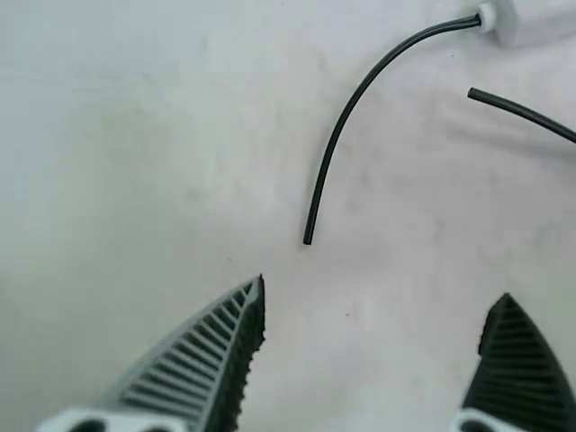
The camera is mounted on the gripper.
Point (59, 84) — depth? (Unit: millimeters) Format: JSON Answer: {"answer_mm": 212}
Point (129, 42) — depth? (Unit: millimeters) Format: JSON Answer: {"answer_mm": 209}
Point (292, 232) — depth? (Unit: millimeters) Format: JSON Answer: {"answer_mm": 177}
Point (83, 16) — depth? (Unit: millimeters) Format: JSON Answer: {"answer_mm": 217}
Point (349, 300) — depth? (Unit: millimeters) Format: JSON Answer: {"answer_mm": 167}
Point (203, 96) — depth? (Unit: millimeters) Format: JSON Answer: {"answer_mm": 197}
